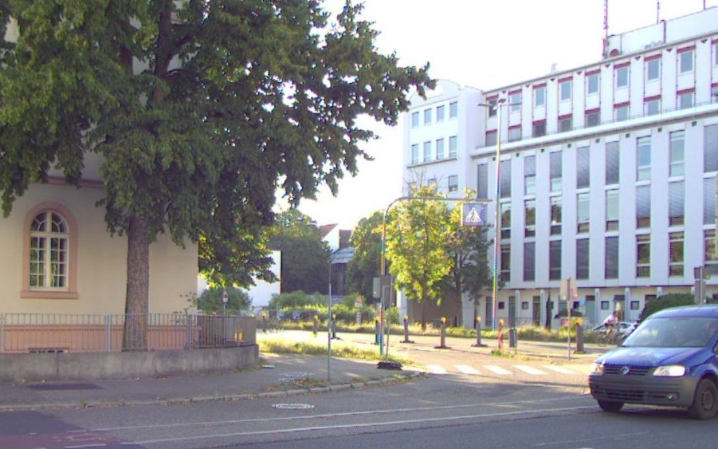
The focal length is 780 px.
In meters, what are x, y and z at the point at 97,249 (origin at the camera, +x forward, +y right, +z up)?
(20.73, -7.14, -0.60)

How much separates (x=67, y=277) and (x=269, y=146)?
6857mm

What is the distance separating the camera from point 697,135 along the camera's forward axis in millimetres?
62446

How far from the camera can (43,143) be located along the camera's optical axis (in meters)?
17.2

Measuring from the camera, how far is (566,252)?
6849 cm

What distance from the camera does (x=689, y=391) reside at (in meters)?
13.2

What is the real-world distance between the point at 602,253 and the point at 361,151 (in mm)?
51278

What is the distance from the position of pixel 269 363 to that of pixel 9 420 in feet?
38.9

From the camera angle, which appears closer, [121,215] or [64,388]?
[64,388]

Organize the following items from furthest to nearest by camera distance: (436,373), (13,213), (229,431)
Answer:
(436,373) > (13,213) > (229,431)

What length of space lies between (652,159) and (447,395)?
5330cm

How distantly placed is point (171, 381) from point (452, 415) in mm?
6414

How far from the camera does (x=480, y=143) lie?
7545 cm

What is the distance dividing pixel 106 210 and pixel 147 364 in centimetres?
371

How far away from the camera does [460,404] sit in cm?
1360

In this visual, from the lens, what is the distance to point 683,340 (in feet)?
45.7

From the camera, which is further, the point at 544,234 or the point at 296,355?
the point at 544,234

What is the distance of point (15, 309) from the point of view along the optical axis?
62.9 ft

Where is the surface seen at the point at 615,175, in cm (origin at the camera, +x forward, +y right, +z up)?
(6631, 1958, 344)

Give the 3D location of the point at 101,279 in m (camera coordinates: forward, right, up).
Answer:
(20.72, -7.05, -1.41)

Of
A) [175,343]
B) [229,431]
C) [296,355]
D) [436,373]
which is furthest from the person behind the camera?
[296,355]

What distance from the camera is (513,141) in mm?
72364
